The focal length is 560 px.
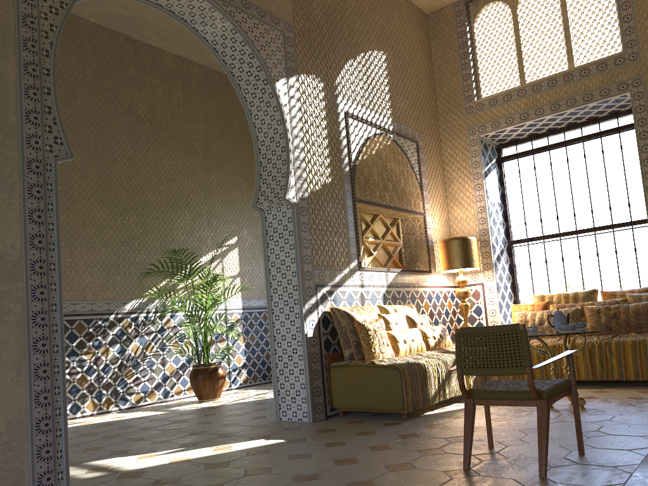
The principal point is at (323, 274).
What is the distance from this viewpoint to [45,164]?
530 centimetres

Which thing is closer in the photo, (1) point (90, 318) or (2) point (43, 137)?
(2) point (43, 137)

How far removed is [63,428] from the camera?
5091 millimetres

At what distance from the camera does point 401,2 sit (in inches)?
453

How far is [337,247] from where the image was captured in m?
8.75

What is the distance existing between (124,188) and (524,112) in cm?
826

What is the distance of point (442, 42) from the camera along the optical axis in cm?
1218

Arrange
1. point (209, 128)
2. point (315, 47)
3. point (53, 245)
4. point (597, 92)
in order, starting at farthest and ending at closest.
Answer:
point (209, 128), point (597, 92), point (315, 47), point (53, 245)

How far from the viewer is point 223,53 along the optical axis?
26.3ft

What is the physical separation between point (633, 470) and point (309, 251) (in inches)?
197

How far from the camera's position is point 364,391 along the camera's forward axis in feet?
25.1

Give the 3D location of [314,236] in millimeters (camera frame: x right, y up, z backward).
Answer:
(-137, 555, -8339)

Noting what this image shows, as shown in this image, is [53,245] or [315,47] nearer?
[53,245]

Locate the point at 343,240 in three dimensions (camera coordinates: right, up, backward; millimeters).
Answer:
(316, 532, -8892)

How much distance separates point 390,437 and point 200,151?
368 inches

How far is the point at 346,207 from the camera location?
906 centimetres

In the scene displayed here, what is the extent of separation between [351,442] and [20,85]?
4.92m

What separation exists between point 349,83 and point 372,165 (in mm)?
1444

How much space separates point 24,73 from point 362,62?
623 cm

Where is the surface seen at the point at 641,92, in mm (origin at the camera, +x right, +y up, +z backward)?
(5530, 3158, -9745)

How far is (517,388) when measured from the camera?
4.86 metres

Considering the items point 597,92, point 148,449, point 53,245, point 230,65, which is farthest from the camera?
point 597,92
